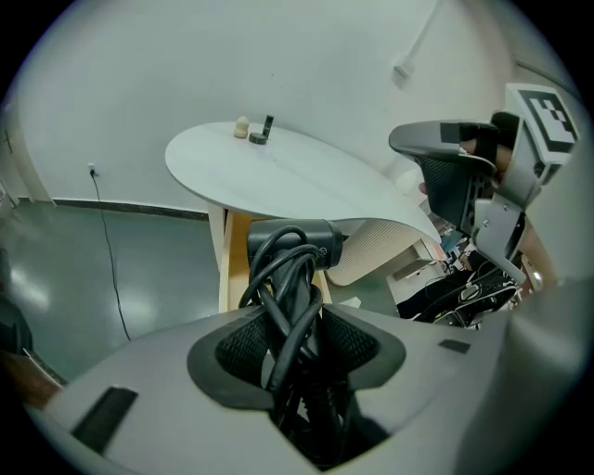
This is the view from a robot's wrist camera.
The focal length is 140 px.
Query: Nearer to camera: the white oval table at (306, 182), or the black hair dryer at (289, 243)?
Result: Measured from the camera, the closer of the white oval table at (306, 182) and the black hair dryer at (289, 243) is the black hair dryer.
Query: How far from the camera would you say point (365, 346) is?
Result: The camera is separated from point (365, 346) by 6.1 cm.
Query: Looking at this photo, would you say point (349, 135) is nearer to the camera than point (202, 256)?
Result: yes
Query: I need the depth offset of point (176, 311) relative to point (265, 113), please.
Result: Point (176, 311) is farther from the camera than point (265, 113) by 9.1 cm.
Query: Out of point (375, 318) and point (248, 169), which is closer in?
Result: In this photo, of point (375, 318) and point (248, 169), the one closer to the camera is point (375, 318).
